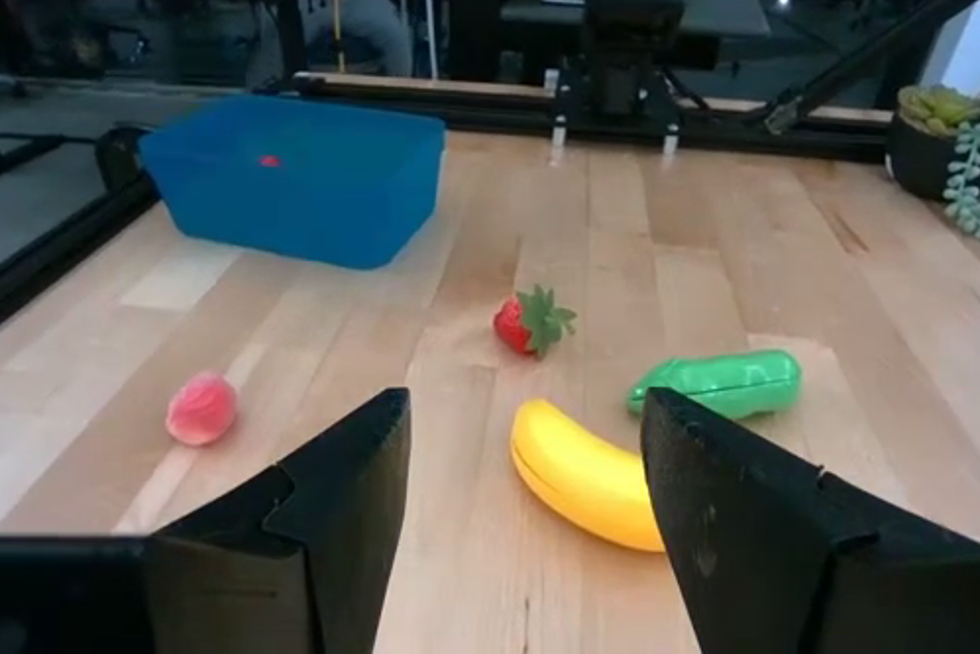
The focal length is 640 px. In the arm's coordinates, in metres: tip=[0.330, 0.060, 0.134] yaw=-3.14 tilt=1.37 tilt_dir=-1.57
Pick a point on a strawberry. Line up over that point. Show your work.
Strawberry: pixel (525, 321)
Where the gripper would land: below the picture
Gap right in the picture ≈ 0.018 m
Gap up in the picture ≈ 0.202 m
Picture right, in the arm's axes = (cos(yaw), sin(yaw)) = (cos(-3.14), sin(-3.14)) = (-1.000, -0.002)
Picture up, in the arm's axes = (-sin(yaw), cos(yaw)) = (0.002, -1.000)
Move = gap right × picture right + gap up × picture up = 0.018 × (-1.000, -0.002) + 0.202 × (0.002, -1.000) = (-0.018, -0.202) m
New position = tip + move = (0.330, 0.060) + (-0.018, -0.202) = (0.312, -0.142) m
Length of the move = √((-0.018)² + (-0.202)²) = 0.203 m
Lined up already (within 0.02 m)? 0.203 ≥ 0.02, so no
